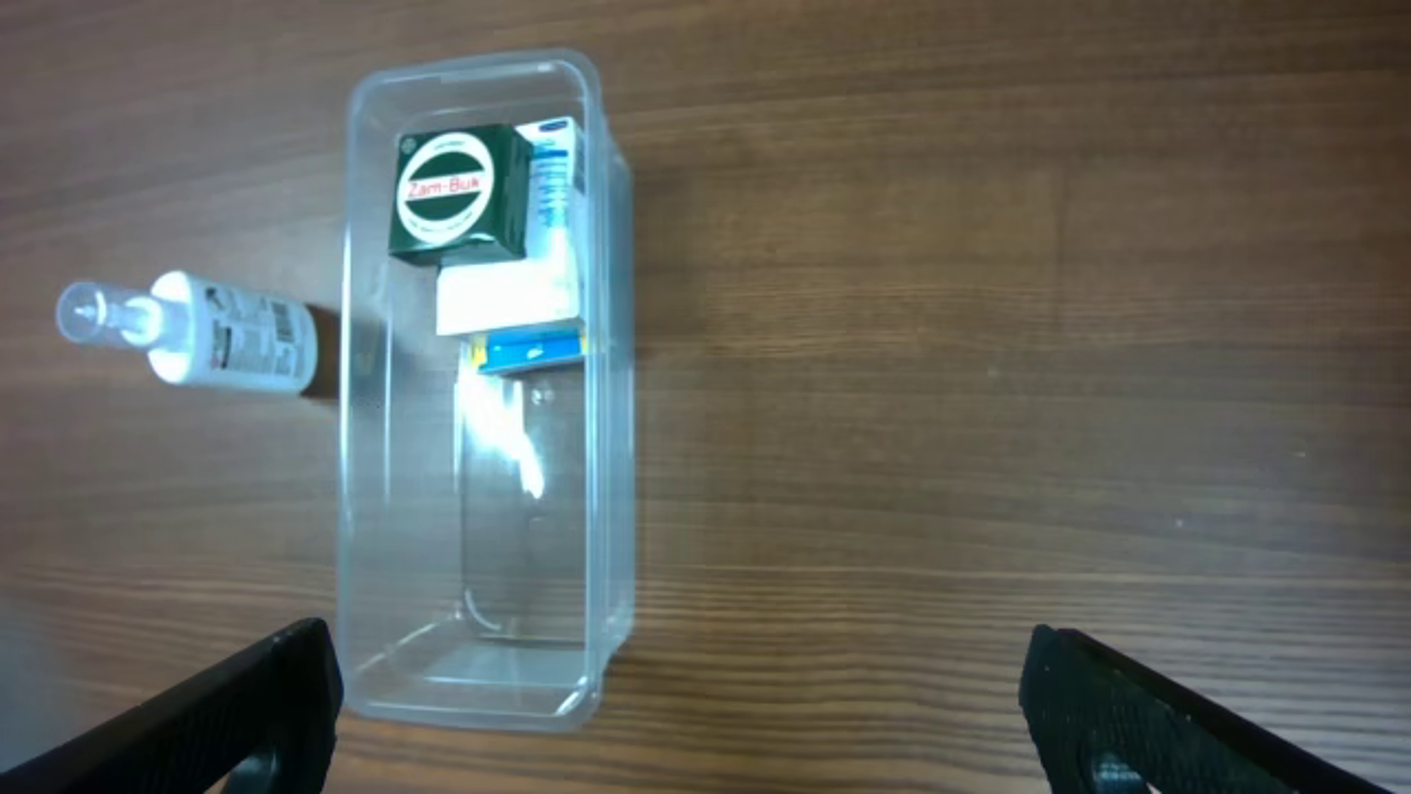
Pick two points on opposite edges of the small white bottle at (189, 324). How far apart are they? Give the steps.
Physical span ≈ 5.8 cm
Edge pixels: (174, 382), (202, 277)
Span in pixels = √((202 − 174)² + (382 − 277)²) = 109 px
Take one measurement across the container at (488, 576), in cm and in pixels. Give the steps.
Physical span ≈ 31.3 cm
Edge pixels: (485, 58), (485, 726)
Span in pixels = 726 − 58 = 668 px
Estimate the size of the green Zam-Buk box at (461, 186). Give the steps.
Physical span ≈ 6.5 cm
Edge pixels: (455, 262), (467, 128)
Span in pixels = √((467 − 455)² + (262 − 128)²) = 135 px
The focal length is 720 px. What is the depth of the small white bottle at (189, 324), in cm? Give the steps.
Depth = focal length × physical span / span in pixels = 720 × 5.8 / 109 = 38.3 cm
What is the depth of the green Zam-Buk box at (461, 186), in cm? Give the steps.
Depth = focal length × physical span / span in pixels = 720 × 6.5 / 135 = 34.7 cm
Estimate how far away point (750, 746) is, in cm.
39.8
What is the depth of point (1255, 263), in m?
0.369
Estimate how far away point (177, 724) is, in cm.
6.5
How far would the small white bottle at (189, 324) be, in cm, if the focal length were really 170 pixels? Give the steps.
Depth = focal length × physical span / span in pixels = 170 × 5.8 / 109 = 9.0 cm
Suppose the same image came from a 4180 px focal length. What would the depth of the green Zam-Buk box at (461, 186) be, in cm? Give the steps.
Depth = focal length × physical span / span in pixels = 4180 × 6.5 / 135 = 201.3 cm
